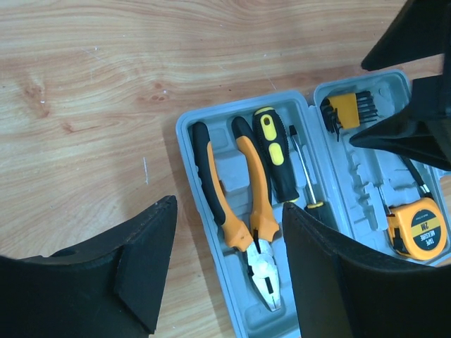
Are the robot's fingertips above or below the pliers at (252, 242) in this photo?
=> above
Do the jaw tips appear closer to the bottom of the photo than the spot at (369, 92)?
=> yes
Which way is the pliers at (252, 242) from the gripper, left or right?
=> right
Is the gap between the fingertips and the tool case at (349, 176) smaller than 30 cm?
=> yes
